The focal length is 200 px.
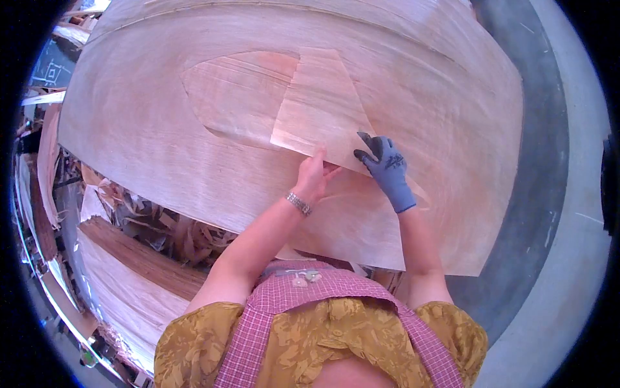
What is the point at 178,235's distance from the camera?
1119mm

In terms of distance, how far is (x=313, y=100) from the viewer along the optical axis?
0.47 meters

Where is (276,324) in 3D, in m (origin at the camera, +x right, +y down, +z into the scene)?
(-0.041, 0.151, 0.175)

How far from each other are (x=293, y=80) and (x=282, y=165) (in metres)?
0.22

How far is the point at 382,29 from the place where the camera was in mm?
484

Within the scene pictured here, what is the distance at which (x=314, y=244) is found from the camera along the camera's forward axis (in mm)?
557

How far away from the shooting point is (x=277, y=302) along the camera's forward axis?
221 mm

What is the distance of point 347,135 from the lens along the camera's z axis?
0.48 metres

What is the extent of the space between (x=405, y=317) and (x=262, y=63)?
0.62 meters

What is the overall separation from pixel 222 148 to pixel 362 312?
1.518 ft

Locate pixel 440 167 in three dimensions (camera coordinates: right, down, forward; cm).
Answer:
(41.7, -6.0, 55.8)

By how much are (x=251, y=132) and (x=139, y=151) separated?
39.5 cm

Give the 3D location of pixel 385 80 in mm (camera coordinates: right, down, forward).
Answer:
(205, -303, 488)

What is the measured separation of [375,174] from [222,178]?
38.2 cm

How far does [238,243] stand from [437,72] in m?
0.78

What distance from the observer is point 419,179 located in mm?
553

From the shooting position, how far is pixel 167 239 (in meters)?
1.11

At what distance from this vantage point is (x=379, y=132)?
50.6 cm
